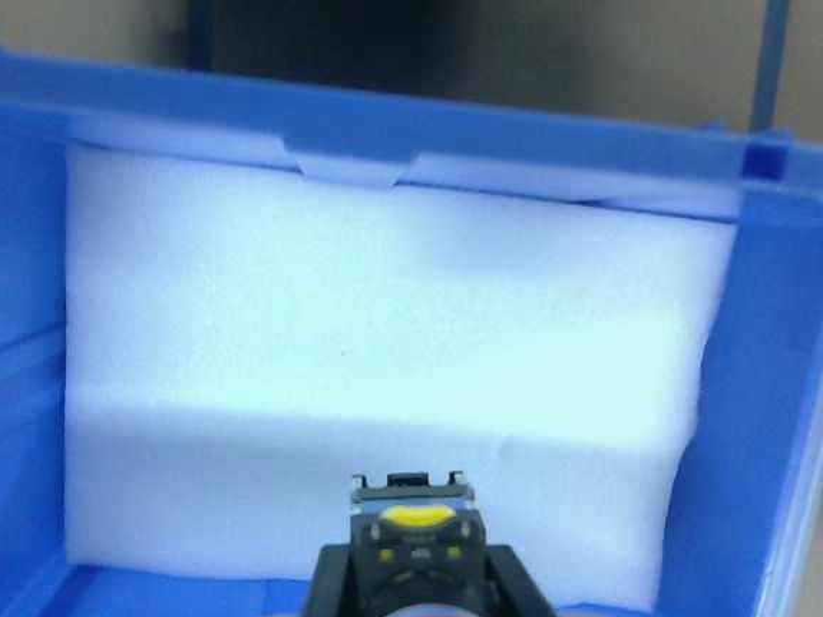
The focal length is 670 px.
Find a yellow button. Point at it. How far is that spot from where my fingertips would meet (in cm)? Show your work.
Where the fingertips would meet: at (416, 584), depth ≈ 16.0 cm
Yellow button: at (426, 515), depth ≈ 15.0 cm
Forward = object depth − fingertip depth = 15.0 − 16.0 = -1.0 cm
Right of the fingertips ≈ 0.2 cm
Down from the fingertips ≈ -1.9 cm
Distance = √(forward² + right² + down²) = √((-1.0)² + 0.2² + (-1.9)²) = 2.2 cm
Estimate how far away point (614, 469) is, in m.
0.282
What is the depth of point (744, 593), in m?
0.255
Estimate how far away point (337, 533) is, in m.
0.283
